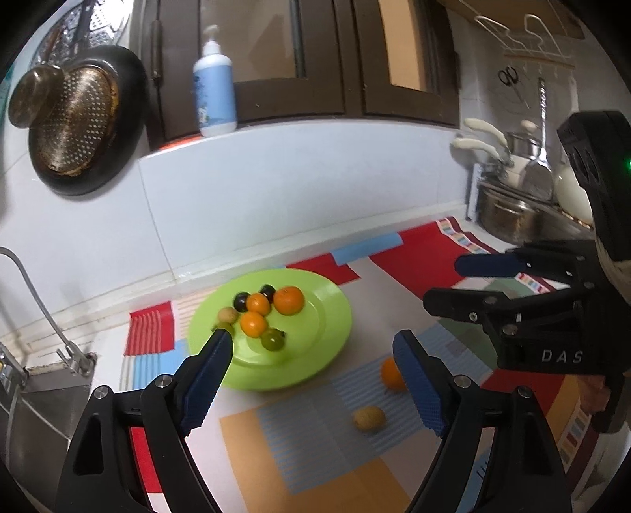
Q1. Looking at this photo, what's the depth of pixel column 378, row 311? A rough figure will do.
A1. About 33 centimeters

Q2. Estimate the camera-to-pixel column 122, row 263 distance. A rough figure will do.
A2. About 31 centimeters

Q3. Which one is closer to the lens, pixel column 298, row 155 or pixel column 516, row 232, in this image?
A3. Pixel column 298, row 155

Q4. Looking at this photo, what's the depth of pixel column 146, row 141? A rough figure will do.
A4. About 29 centimeters

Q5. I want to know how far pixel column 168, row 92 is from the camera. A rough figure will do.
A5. About 27 centimeters

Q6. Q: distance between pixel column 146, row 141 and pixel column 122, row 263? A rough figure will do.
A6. About 20 centimeters

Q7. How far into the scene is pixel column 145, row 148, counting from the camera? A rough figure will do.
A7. About 28 centimeters

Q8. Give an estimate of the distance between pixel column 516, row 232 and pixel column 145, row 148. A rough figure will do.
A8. About 79 centimeters

